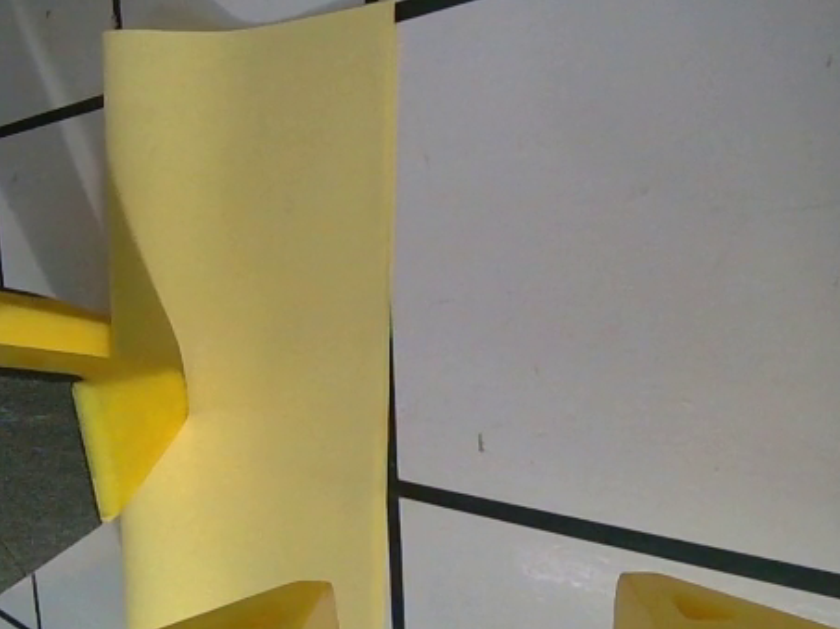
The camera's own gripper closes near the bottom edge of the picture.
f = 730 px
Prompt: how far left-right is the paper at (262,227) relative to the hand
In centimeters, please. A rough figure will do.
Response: left 5

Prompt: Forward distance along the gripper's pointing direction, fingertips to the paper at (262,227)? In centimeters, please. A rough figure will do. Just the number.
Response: 11

